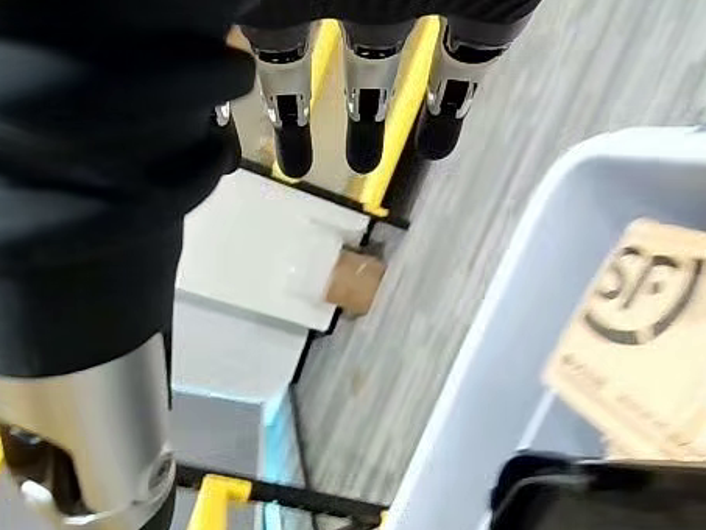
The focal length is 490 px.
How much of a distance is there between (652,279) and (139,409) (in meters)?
0.292

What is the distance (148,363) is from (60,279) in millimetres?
18

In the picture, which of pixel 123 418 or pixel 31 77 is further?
pixel 123 418

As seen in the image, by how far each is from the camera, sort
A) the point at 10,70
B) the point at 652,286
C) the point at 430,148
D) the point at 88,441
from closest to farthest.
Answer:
the point at 10,70 → the point at 88,441 → the point at 430,148 → the point at 652,286

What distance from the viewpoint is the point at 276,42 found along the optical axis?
12.2cm

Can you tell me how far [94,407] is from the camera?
6.1 cm

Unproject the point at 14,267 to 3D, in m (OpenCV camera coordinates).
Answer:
(-0.033, 0.000, 0.047)

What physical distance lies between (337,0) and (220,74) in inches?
1.33

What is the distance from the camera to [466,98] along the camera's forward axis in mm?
156

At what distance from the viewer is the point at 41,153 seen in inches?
1.76

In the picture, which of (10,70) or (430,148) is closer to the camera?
(10,70)

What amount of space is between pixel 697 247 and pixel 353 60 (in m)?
0.220

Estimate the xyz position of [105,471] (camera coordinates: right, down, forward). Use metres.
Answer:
(-0.033, 0.028, 0.066)

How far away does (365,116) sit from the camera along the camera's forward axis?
0.567 ft

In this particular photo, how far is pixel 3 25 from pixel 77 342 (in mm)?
33

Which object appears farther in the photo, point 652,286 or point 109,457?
point 652,286

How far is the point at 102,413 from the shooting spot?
0.203ft

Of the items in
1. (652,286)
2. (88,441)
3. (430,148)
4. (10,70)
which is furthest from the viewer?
(652,286)

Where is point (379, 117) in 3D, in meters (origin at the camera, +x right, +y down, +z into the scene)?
(0.009, -0.053, 0.174)

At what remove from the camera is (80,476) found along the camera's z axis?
6.4 cm

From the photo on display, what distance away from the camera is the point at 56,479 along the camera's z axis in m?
0.063

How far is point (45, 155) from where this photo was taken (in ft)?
0.147
